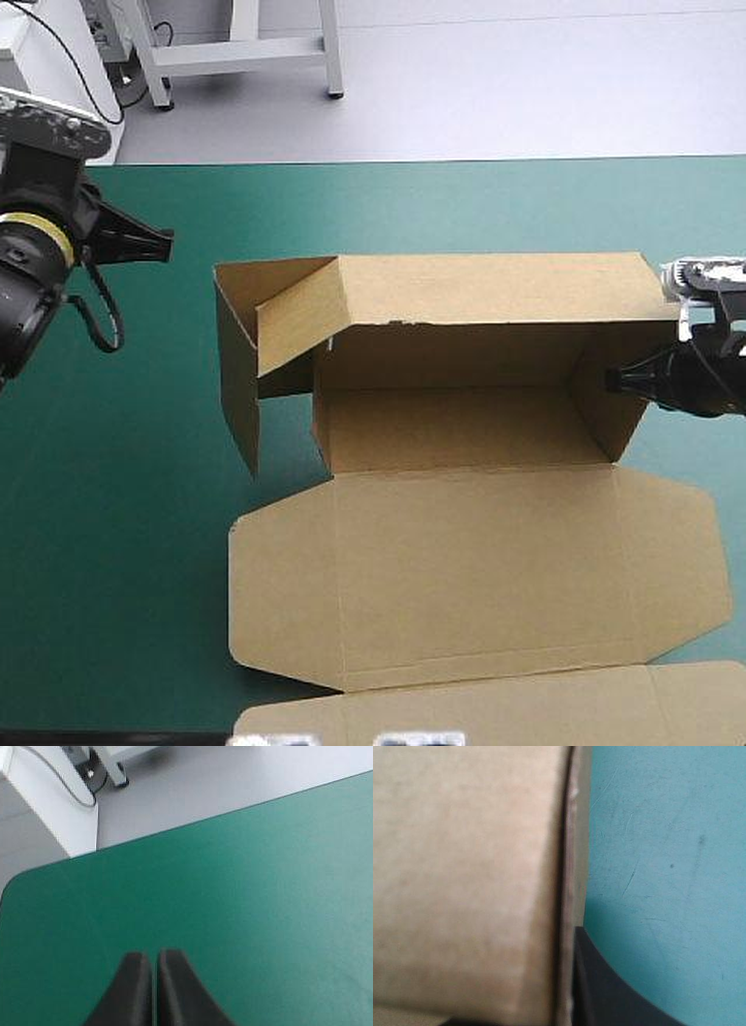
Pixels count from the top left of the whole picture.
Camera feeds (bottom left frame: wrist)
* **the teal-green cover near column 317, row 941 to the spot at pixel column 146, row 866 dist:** 219 millimeters
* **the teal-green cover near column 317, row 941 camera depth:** 485 millimeters
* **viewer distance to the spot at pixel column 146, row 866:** 604 millimeters
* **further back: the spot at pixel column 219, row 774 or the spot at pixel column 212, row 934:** the spot at pixel column 219, row 774
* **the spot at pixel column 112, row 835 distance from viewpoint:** 1559 millimeters
